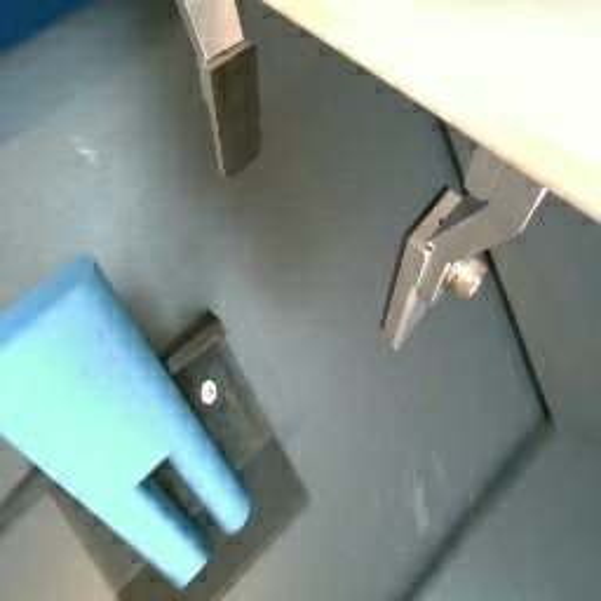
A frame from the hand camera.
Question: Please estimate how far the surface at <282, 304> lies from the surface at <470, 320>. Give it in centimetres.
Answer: 16.1 cm

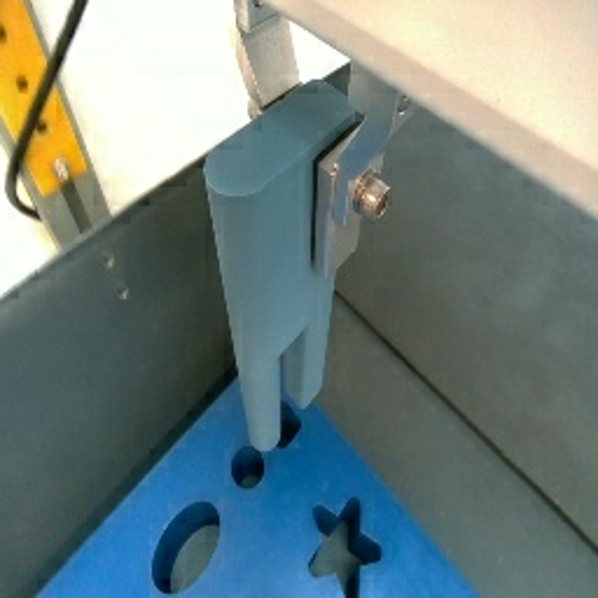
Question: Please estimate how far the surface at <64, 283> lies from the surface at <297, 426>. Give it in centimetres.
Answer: 16.6 cm

